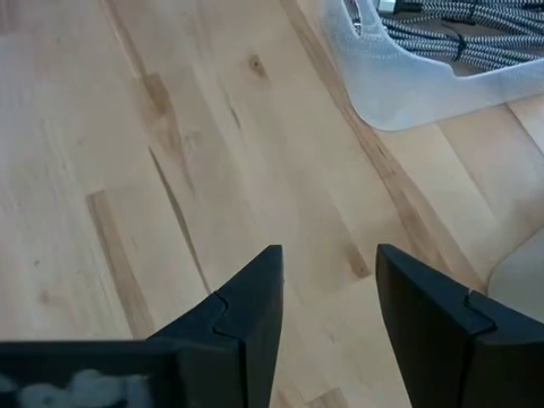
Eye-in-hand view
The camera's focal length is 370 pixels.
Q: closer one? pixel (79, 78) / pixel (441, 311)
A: pixel (441, 311)
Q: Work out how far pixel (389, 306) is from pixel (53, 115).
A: 9.2 inches
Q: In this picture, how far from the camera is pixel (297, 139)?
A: 9.2 inches
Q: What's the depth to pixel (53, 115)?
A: 9.4 inches
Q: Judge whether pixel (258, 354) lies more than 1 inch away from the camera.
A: yes
